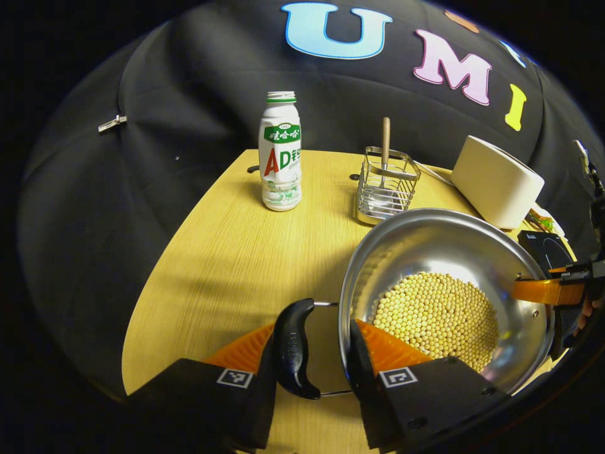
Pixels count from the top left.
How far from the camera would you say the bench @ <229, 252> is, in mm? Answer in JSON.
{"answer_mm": 233}

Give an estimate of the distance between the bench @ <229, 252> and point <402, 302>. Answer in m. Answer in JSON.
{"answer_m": 0.205}

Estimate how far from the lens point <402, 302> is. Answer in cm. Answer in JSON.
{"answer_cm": 18.0}

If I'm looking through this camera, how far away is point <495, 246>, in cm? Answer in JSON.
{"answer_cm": 17.4}

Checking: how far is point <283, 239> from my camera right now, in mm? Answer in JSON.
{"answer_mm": 258}

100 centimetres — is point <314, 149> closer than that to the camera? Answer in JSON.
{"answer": true}

